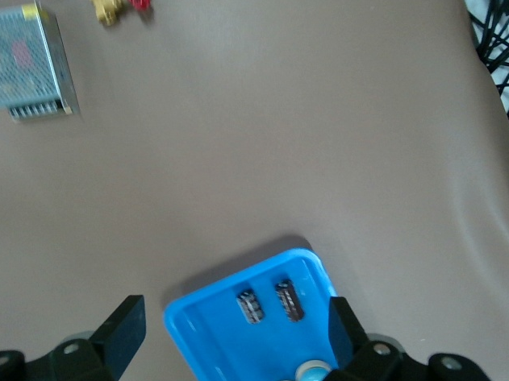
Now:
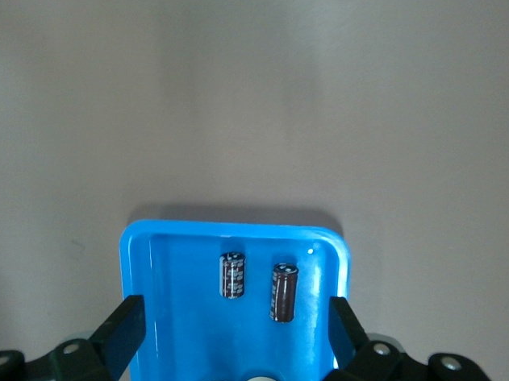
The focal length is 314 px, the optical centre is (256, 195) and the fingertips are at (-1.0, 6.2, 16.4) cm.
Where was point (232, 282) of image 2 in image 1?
[253, 312]
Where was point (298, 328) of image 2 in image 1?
[312, 317]
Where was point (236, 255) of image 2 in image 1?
[247, 292]
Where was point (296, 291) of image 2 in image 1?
[297, 295]
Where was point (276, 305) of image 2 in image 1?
[289, 312]
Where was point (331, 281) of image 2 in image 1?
[317, 279]
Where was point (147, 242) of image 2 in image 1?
[182, 314]
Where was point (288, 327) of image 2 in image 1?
[305, 320]
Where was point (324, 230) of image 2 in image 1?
[296, 249]
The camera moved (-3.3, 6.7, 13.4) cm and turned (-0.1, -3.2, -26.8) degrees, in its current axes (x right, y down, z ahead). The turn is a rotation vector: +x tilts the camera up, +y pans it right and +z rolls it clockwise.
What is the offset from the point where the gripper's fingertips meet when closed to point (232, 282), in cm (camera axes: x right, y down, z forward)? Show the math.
In image 1: (253, 312)
Lens distortion: small
Without the rotation = (253, 312) rotated by (0.1, 3.2, 26.8) degrees = (218, 301)
Shift in y = 301 − 282 = 19 px
Pixels from centre = 301 − 195 = 106 px
Depth = (focal length × move down − pixels from centre × move ahead) ÷ shift = (314 × 6.7 − 106 × 13.4) ÷ 19 = (2103.8 − 1420.4) ÷ 19 = 683.4 ÷ 19 = 36.0 cm
Right of the camera = (x − centre x) × depth ÷ focal length = (232 − 256) × 36.0 ÷ 314 = -2.8 cm
Down from the camera = (y − centre y) × depth ÷ focal length = (282 − 195) × 36.0 ÷ 314 = 10.0 cm
Offset = (right, down, depth) − fingertips = (-2.8, 10.0, 36.0) − (-1.0, 6.2, 16.4) = (-1.8, 3.8, 19.6) cm
Between the fingers? no
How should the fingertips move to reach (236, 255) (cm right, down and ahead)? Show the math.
In image 1: (247, 292)
Lens distortion: small
Without the rotation = (247, 292) rotated by (0.1, 3.2, 26.8) degrees = (221, 281)
Shift in y = 281 − 255 = 26 px
Pixels from centre = 281 − 195 = 86 px
Depth = (focal length × move down − pixels from centre × move ahead) ÷ shift = (314 × 6.7 − 86 × 13.4) ÷ 26 = (2103.8 − 1152.4) ÷ 26 = 951.4 ÷ 26 = 36.6 cm
Right of the camera = (x − centre x) × depth ÷ focal length = (236 − 256) × 36.6 ÷ 314 = -2.3 cm
Down from the camera = (y − centre y) × depth ÷ focal length = (255 − 195) × 36.6 ÷ 314 = 7.0 cm
Offset = (right, down, depth) − fingertips = (-2.3, 7.0, 36.6) − (-1.0, 6.2, 16.4) = (-1.3, 0.8, 20.2) cm
Between the fingers? no
